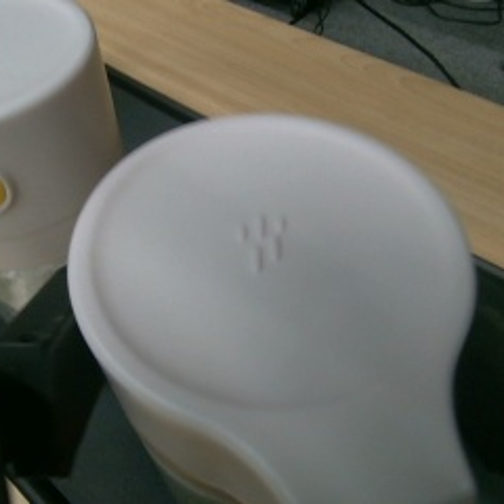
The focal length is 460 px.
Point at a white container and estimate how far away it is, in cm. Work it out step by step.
Pixel: (274, 288)
Opposite edges: (74, 308), (473, 308)
Size in the image = 473 - 74 = 399 px
Actual size: about 6.0 cm
Depth = focal length * actual size / size in the image = 460 * 6.0 / 399 = 6.9 cm
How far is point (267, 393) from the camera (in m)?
0.062
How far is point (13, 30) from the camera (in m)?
0.106
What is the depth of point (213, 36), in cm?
36.6
